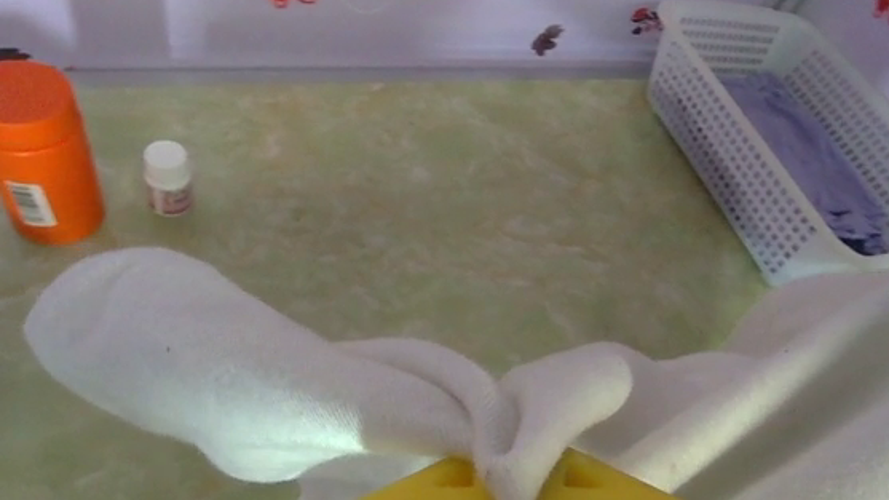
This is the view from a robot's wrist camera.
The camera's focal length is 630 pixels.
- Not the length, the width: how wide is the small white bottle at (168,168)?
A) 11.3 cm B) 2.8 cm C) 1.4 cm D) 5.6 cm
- B
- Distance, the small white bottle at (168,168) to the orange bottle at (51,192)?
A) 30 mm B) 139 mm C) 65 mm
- C
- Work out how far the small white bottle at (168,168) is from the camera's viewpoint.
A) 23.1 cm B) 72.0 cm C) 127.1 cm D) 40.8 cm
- D
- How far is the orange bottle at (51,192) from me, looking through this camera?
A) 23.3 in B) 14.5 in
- B
